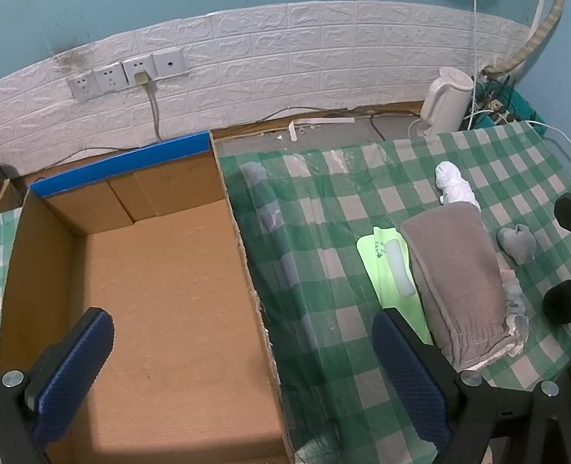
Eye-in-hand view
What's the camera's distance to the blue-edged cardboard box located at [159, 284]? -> 13.4 inches.
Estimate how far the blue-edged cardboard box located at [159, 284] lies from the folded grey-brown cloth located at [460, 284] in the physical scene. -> 12.7 inches.
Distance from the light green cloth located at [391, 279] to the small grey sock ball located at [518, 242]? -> 7.8 inches.
